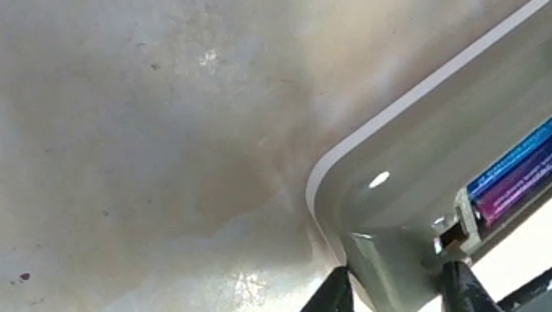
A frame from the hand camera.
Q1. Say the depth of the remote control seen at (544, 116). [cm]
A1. 13.9 centimeters from the camera.

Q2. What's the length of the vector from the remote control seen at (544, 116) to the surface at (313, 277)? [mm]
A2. Best guess: 62 millimeters.

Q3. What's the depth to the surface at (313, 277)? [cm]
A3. Around 15.5 centimeters.

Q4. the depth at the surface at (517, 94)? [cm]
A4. 13.5 centimeters from the camera.

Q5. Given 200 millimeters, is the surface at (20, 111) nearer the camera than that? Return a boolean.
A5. true

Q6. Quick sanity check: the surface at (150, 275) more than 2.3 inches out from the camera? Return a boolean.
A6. true

